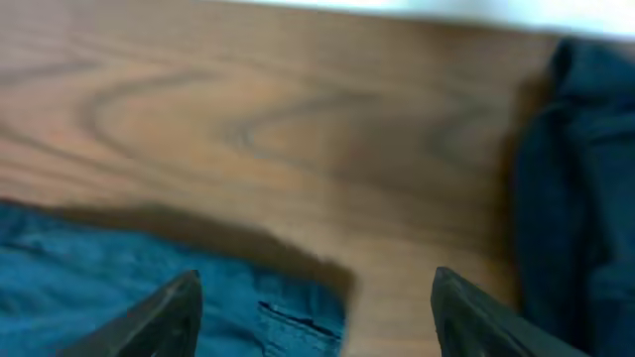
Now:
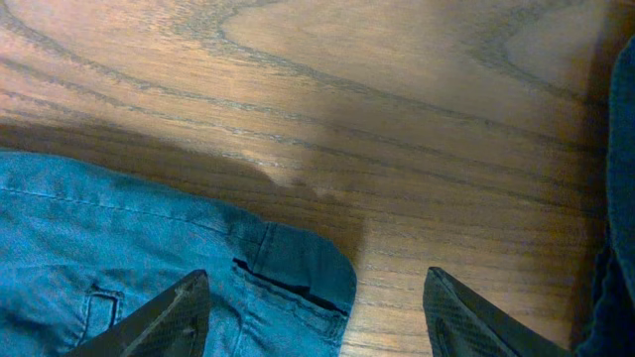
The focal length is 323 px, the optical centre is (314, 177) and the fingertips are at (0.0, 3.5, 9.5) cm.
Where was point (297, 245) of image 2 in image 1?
[304, 290]
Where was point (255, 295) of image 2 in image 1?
[275, 327]
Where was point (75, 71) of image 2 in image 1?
[138, 168]
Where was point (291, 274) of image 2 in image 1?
[300, 311]
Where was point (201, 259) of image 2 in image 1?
[236, 303]
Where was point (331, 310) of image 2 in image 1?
[329, 336]
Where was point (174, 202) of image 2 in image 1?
[217, 263]
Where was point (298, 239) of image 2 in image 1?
[304, 286]
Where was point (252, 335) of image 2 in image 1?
out of view
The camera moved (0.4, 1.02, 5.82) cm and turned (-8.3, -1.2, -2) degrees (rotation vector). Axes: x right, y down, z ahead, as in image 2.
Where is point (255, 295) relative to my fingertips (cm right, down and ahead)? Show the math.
In image 1: (275, 327)
Lens distortion: small
With the camera's turn undone = (275, 327) rotated by (8.3, 1.2, 2) degrees = (280, 272)
Disparity in x = 280 - 255 = 25 px
Pixels from centre = 280 - 314 = -34 px
Depth = (focal length * move right - pixels from centre * move ahead) / disparity = (323 * 0.4 - (-34) * 5.82) / 25 = (129.2 - (-197.88)) / 25 = 327.08 / 25 = 13.1 cm
Right of the camera = (x - centre x) * depth / focal length = (255 - 314) * 13.1 / 323 = -2.4 cm
Down from the camera = (y - centre y) * depth / focal length = (295 - 177) * 13.1 / 323 = 4.8 cm
From the fingertips = (right, down, depth) - fingertips = (-2.4, 4.8, 13.1) - (0.0, 3.5, 9.5) = (-2.4, 1.3, 3.6) cm
If I closed now, would that point be between the fingertips? no
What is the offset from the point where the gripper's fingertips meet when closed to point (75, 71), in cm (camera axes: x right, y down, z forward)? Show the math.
In image 1: (138, 168)
Lens distortion: small
With the camera's turn undone = (138, 168) rotated by (8.3, 1.2, 2) degrees = (145, 115)
Disparity in x = 145 - 75 = 70 px
Pixels from centre = 145 - 314 = -169 px
Depth = (focal length * move right - pixels from centre * move ahead) / disparity = (323 * 0.4 - (-169) * 5.82) / 70 = (129.2 - (-983.58)) / 70 = 1112.78 / 70 = 15.9 cm
Right of the camera: about -11.9 cm
Down from the camera: about -5.3 cm
From the fingertips = (right, down, depth) - fingertips = (-11.9, -5.3, 15.9) - (0.0, 3.5, 9.5) = (-11.9, -8.8, 6.4) cm
If I closed now, would that point be between the fingertips? no
